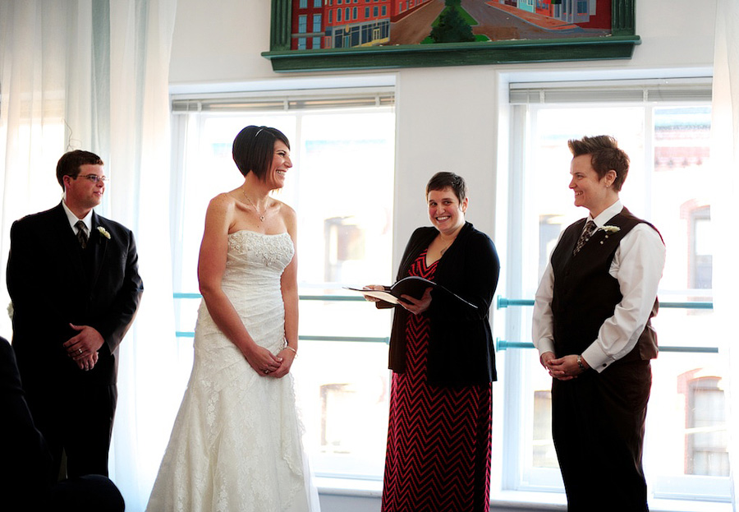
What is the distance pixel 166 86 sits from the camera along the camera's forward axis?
3.66 metres

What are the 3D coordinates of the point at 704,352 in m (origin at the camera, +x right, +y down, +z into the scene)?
(1.51, 0.44, 3.51)

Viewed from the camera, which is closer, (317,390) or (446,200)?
(446,200)

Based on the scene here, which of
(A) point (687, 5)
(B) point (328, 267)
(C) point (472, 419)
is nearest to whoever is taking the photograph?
(C) point (472, 419)

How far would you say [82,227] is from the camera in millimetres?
3092

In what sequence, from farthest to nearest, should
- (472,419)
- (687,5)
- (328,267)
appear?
(328,267) → (687,5) → (472,419)

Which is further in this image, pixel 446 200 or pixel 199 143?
pixel 199 143

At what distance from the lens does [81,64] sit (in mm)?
3760

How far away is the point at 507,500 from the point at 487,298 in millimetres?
1161

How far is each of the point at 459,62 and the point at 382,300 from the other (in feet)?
4.13

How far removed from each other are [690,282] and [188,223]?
8.22 feet

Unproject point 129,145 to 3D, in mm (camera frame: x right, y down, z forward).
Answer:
(-1137, -521, 3688)

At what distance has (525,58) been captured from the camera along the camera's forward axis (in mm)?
3484

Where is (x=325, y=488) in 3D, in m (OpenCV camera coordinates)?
(-0.21, 1.09, 3.65)

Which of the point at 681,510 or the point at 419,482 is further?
the point at 681,510

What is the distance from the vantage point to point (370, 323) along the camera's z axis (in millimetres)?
3891

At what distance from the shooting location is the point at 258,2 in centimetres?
382

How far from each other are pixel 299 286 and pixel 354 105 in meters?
0.95

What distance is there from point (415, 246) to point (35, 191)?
1970mm

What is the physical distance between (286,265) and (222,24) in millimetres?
1639

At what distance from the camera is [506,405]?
3711 millimetres

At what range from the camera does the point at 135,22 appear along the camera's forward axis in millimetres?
3707

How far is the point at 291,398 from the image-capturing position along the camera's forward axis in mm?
2760
